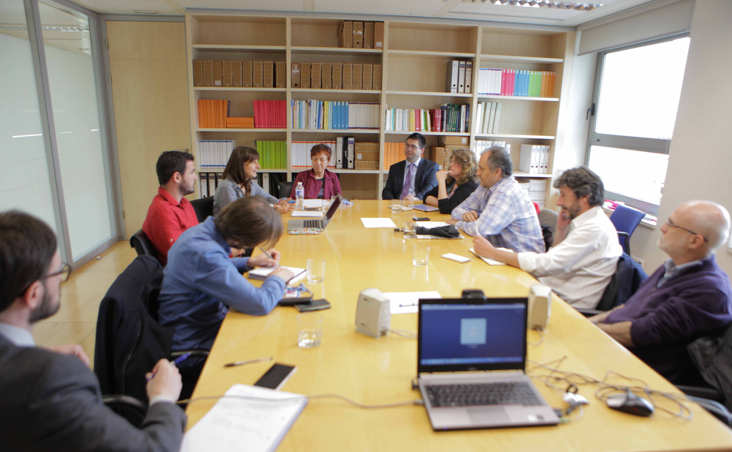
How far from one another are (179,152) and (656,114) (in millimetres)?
4278

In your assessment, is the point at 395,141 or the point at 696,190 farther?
the point at 395,141

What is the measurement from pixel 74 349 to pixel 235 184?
2248mm

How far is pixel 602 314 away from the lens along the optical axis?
83.0 inches

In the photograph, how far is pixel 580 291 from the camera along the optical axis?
7.71ft

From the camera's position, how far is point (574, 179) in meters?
2.47

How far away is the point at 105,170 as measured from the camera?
5.18 metres

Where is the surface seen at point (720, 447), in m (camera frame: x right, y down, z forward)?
(0.86, 0.54, 1.07)

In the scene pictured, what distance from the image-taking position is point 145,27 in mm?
4973

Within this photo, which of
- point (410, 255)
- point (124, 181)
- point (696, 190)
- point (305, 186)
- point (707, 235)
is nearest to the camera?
point (707, 235)

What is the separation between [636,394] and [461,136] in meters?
4.18

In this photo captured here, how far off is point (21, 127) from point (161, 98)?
5.75ft

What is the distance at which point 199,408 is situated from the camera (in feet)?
3.86

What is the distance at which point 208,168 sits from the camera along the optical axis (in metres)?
5.06

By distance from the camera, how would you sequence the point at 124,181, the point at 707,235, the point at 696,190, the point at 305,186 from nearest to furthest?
the point at 707,235, the point at 696,190, the point at 305,186, the point at 124,181

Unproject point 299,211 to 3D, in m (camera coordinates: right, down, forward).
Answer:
(-0.56, -0.12, 3.70)

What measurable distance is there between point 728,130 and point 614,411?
304 centimetres

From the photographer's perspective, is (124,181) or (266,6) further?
(124,181)

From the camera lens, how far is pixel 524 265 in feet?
7.63

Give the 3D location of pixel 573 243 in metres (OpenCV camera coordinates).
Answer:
(1.09, 0.09, 2.33)

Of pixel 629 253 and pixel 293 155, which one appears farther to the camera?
pixel 293 155

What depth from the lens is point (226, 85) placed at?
15.7ft

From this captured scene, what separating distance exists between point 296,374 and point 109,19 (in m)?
5.19
